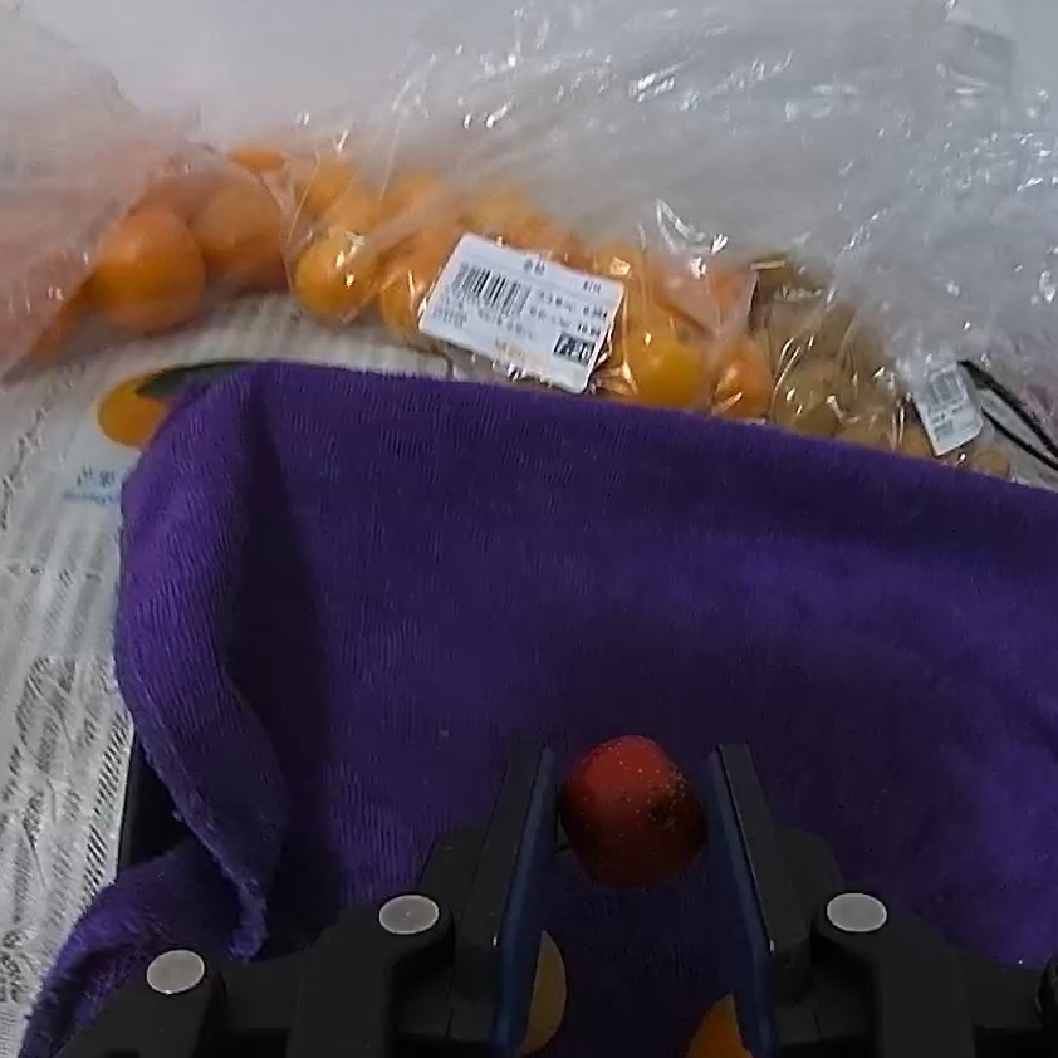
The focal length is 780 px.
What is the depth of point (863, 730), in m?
0.19
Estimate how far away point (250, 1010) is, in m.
0.07
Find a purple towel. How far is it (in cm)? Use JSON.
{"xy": [642, 579], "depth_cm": 19.6}
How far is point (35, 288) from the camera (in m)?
0.15
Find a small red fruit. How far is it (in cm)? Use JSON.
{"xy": [632, 808], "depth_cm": 11.5}
